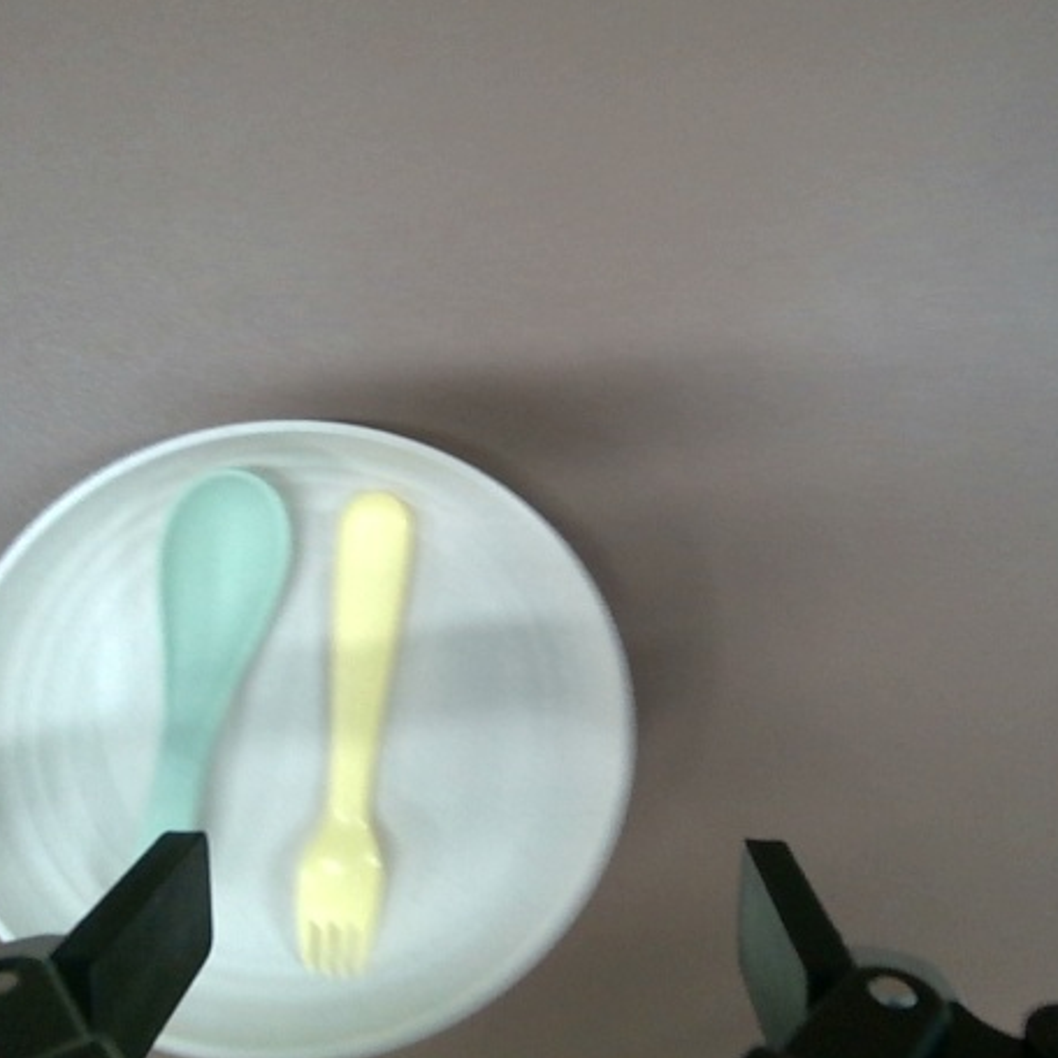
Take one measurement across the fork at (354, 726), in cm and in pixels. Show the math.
Real size ≈ 16.1 cm
Edge pixels: (332, 975), (376, 492)
Apparent size = √((376 - 332)² + (975 - 492)²) = 485 px
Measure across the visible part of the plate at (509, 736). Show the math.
Real size ≈ 20.1 cm
Edge pixels: (14, 546), (565, 929)
Apparent size = √((565 - 14)² + (929 - 546)²) = 671 px
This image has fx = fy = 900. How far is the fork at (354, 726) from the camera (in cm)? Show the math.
Distance = focal length · real size / apparent size = 900 · 16.1 / 485 = 29.9 cm
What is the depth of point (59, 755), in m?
0.275
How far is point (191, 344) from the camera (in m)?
0.269
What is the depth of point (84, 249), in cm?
26.0
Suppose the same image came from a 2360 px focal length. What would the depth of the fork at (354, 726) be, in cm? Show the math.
Distance = focal length · real size / apparent size = 2360 · 16.1 / 485 = 78.3 cm
